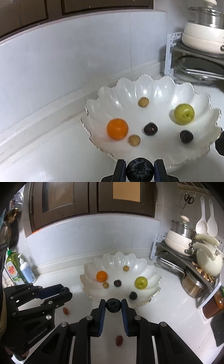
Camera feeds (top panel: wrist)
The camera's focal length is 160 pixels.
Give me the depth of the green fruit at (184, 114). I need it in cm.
It's 30.1 cm away.
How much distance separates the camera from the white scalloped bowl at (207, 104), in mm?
The depth is 300 mm.
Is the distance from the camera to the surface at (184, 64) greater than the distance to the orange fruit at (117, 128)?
Yes
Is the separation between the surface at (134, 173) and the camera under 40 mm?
No
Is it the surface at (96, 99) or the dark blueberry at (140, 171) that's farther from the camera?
That's the surface at (96, 99).
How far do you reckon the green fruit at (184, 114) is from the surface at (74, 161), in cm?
My estimate is 25.0 cm.
